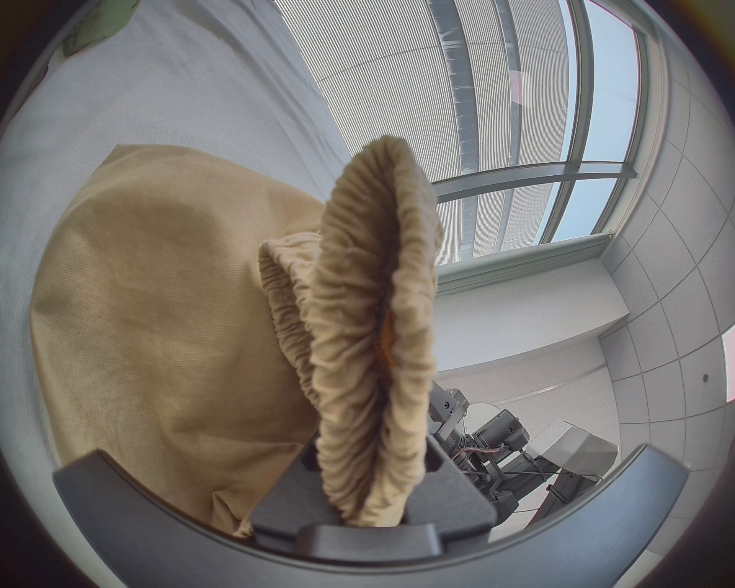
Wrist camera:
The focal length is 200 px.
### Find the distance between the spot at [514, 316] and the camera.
Maybe 168.0 centimeters.

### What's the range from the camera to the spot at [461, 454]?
Depth: 18.1 centimeters.

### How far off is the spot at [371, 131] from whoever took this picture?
92.1 centimeters from the camera.

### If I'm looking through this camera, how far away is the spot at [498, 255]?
About 159.3 centimeters.

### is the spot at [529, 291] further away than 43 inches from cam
yes

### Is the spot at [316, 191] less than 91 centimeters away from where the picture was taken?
yes

